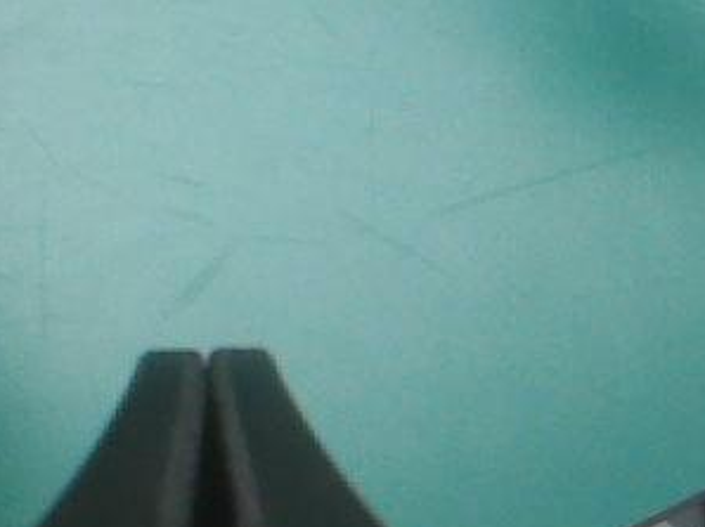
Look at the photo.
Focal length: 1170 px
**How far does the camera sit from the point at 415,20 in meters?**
0.324

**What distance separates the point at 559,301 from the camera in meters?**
0.335

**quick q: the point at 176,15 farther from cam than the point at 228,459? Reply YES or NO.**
YES

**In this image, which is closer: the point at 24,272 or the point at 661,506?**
point at 24,272

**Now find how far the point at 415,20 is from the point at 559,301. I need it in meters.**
0.087

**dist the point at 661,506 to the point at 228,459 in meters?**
0.268

